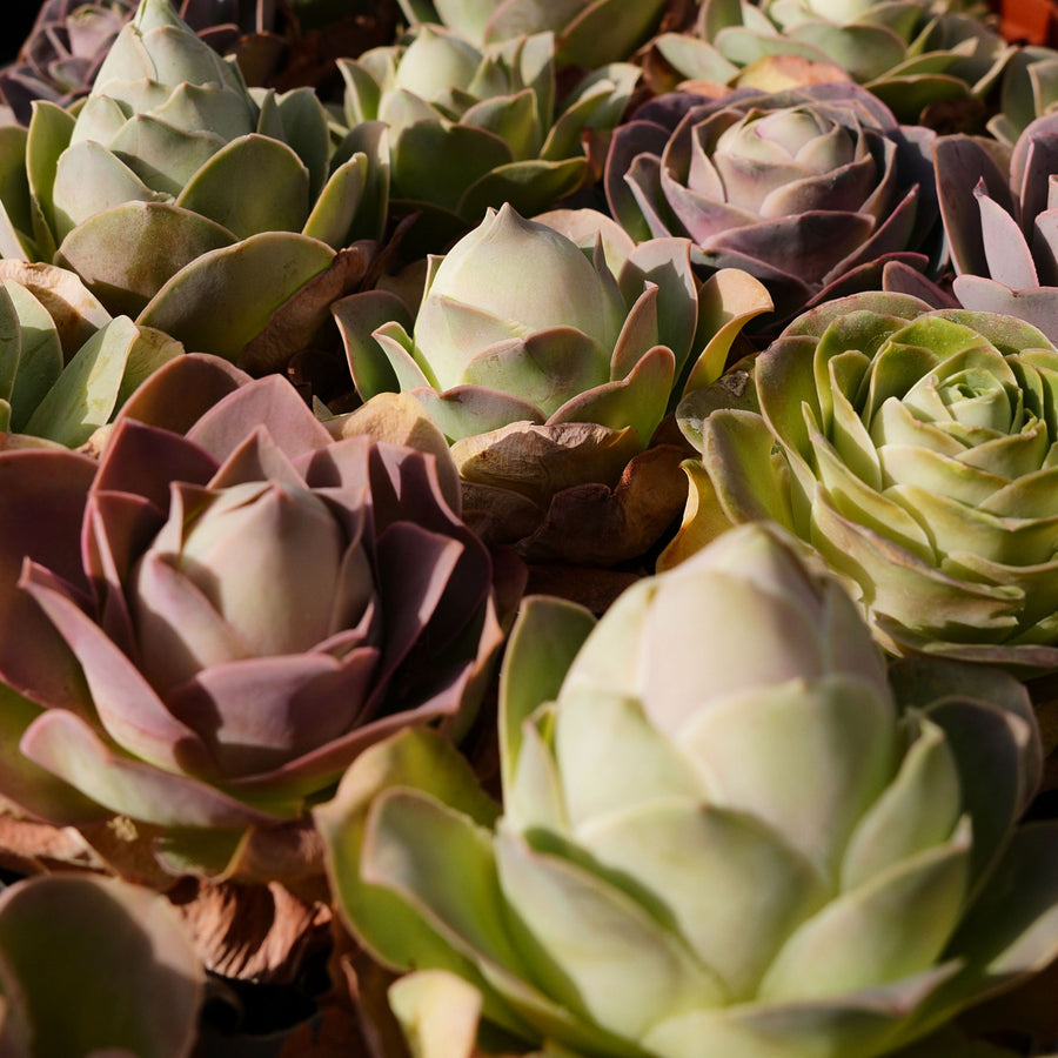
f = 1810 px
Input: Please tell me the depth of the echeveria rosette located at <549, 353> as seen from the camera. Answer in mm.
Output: I'd estimate 331 millimetres.
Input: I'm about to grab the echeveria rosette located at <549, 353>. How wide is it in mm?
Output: About 78 millimetres across.
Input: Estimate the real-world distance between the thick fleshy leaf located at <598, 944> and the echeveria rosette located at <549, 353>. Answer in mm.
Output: It's about 123 millimetres.
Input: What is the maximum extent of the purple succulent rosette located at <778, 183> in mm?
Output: Around 72 millimetres long.
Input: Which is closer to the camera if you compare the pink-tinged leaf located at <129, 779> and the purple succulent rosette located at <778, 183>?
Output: Closer: the pink-tinged leaf
